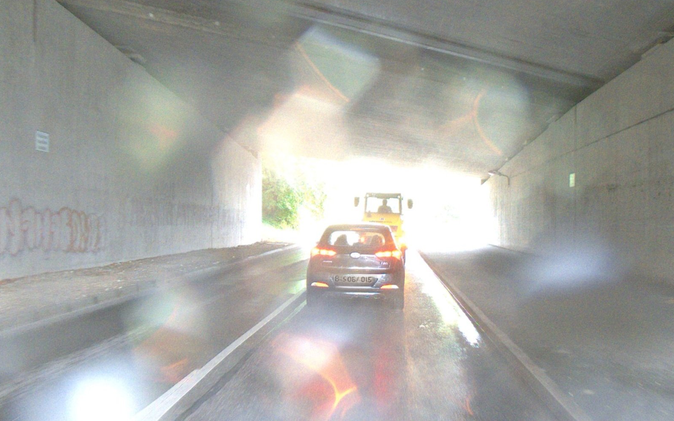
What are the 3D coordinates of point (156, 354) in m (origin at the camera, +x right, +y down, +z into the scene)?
(-2.03, 1.55, 7.82)

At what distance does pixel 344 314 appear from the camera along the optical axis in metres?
11.2

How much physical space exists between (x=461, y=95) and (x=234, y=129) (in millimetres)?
12522

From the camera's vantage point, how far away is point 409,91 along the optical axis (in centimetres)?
2435

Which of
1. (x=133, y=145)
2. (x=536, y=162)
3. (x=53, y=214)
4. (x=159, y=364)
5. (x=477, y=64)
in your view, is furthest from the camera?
(x=536, y=162)

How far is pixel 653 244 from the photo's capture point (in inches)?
645

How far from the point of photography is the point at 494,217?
42071 millimetres

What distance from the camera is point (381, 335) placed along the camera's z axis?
9.26 m

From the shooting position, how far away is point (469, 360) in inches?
300

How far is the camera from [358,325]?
1028 centimetres

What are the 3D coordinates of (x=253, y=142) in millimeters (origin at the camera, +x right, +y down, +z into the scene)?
(-4403, -3442, 36342)

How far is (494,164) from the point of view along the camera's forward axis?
134 feet

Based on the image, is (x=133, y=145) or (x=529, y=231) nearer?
(x=133, y=145)

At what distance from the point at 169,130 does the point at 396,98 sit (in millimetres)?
8236

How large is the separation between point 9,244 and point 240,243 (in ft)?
68.0

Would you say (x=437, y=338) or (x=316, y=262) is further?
(x=316, y=262)

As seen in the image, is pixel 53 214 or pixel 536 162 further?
pixel 536 162

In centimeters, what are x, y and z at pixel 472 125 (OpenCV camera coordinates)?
(594, -355, 2973)

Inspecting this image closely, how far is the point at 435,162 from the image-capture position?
1619 inches

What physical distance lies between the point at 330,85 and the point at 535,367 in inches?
716

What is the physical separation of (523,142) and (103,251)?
2160 centimetres

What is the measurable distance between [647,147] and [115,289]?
1285cm

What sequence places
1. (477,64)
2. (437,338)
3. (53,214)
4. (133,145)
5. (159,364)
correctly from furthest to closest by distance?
(477,64) > (133,145) > (53,214) > (437,338) > (159,364)
